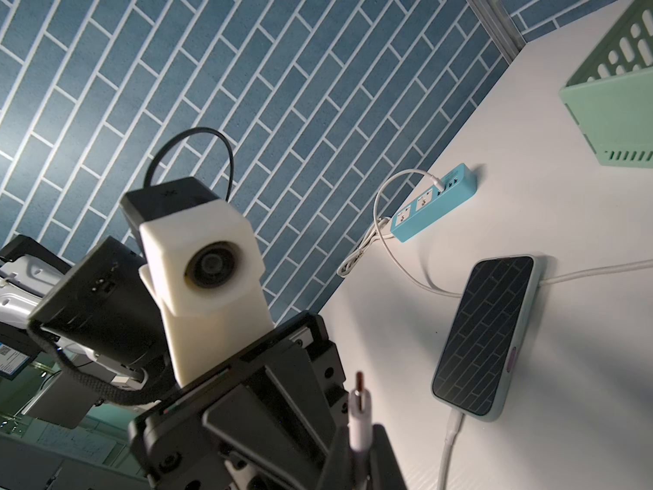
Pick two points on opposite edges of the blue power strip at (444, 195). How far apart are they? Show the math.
Physical size ≈ 16.2 cm
Edges: (393, 234), (473, 174)
Apparent size = √((473 - 393)² + (234 - 174)²) = 100 px
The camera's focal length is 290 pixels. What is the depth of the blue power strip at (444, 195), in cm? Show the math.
Depth = focal length · physical size / apparent size = 290 · 16.2 / 100 = 47.0 cm
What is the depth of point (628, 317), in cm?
20.3
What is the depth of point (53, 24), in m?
0.480
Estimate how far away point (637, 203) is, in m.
0.244
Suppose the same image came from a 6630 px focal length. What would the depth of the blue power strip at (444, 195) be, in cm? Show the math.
Depth = focal length · physical size / apparent size = 6630 · 16.2 / 100 = 1074.1 cm
